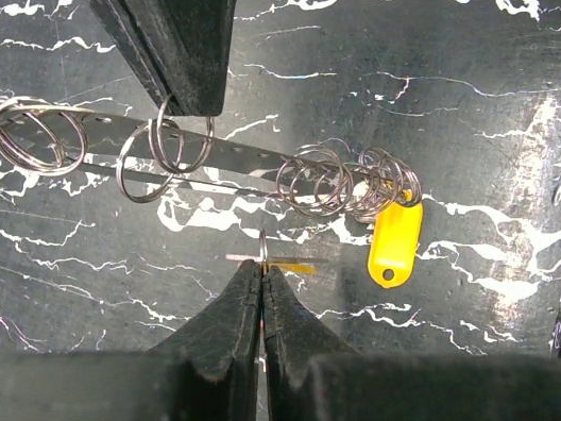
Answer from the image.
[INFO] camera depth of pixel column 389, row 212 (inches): 9.1
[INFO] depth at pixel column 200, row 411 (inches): 1.6
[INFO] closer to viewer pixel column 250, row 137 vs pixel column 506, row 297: pixel column 506, row 297
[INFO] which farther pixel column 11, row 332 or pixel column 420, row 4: pixel column 11, row 332
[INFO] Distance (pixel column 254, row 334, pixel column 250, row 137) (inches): 7.4
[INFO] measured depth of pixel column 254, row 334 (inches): 3.4
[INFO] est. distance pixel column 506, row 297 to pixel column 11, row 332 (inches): 11.5
